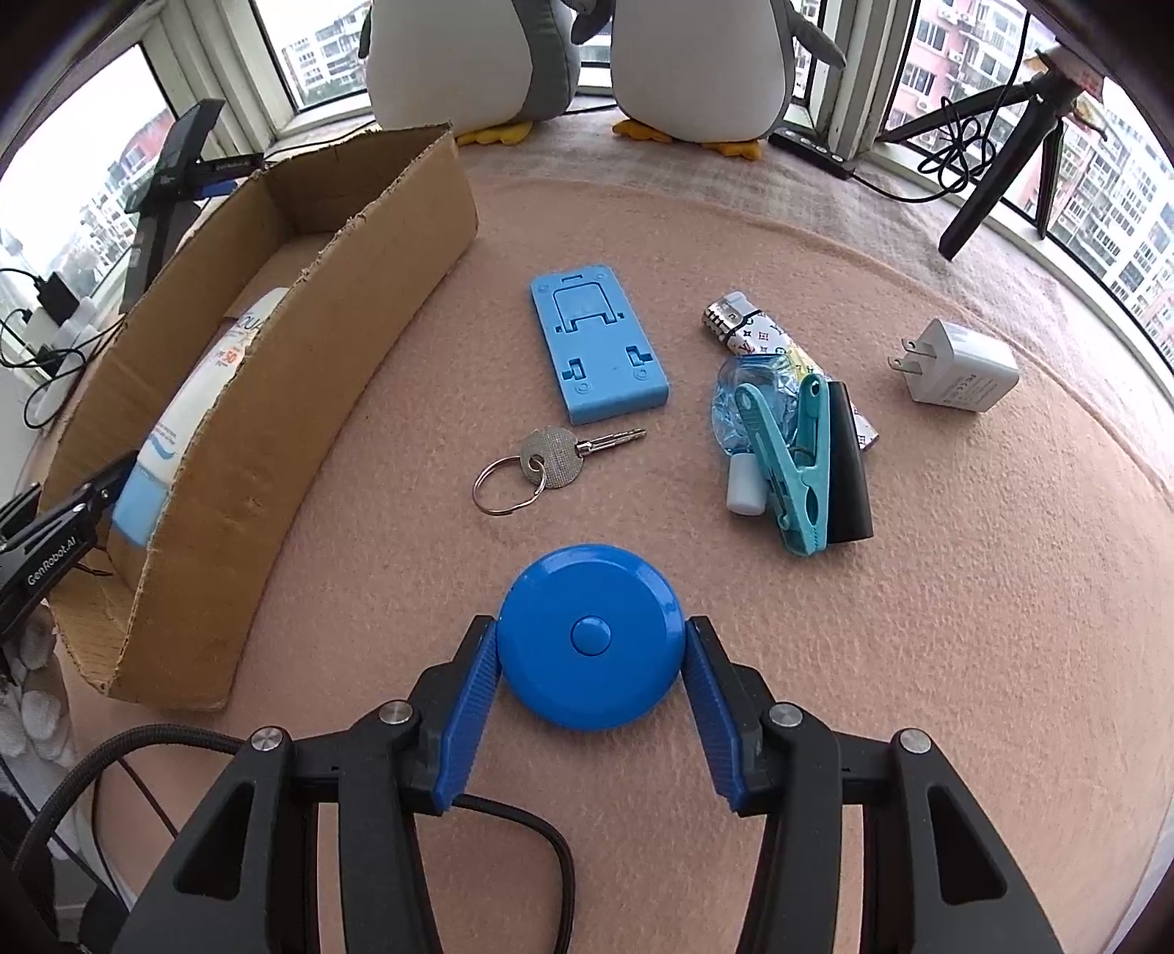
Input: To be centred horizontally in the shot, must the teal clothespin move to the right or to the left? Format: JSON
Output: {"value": "left"}
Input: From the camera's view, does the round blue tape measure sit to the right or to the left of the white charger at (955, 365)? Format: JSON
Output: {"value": "left"}
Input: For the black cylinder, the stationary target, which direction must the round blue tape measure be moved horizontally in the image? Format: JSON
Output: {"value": "right"}
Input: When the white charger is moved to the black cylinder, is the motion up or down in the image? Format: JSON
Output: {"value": "down"}
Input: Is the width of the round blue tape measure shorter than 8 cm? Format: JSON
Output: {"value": true}
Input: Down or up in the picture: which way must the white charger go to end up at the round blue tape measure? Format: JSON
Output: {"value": "down"}
